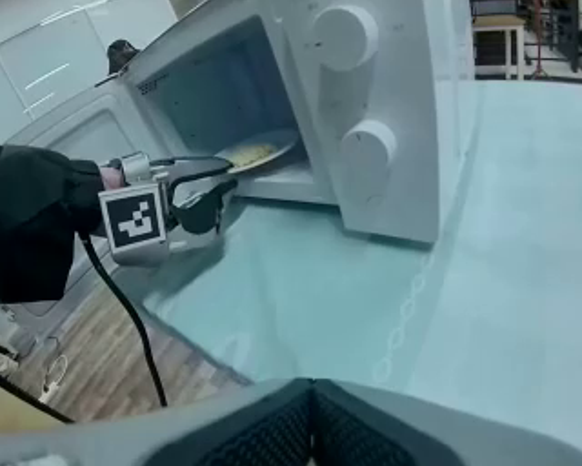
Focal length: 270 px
(1) Guess how far pixel (448, 279) is from the lens. [millimetres] A rough figure will do. Just the number.
Solution: 206
(2) Estimate the camera's range to pixel (333, 213). [millimetres] A rough figure will do. Just the number.
Solution: 326
(3) What's the camera depth reading for pixel (468, 159), in millimetres? A rough figure will do. Just the number.
Solution: 322
(4) At what distance from the camera does the microwave at (368, 86) appear, in millimetres? A rough figure will do. Just the number.
Solution: 159
(5) So how far away from us is pixel (479, 222) in this picture, in millimetres? A rough figure will do. Just the number.
Solution: 237
(6) Find the distance between pixel (148, 126) and the camera. [millimetres] A rough figure will do. Just the number.
Solution: 402
